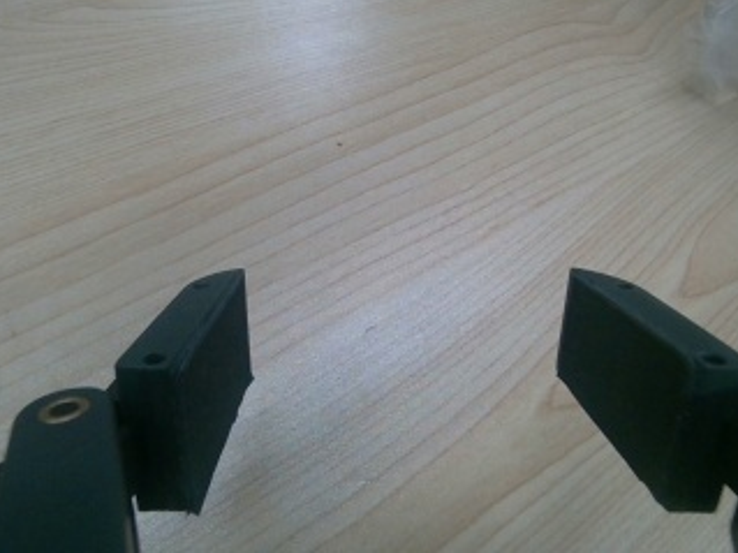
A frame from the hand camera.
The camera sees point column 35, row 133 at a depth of 174 millimeters.
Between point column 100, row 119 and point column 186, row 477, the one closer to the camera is point column 186, row 477.
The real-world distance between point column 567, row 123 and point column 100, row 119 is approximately 189 millimeters.
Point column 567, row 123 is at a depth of 219 millimeters.
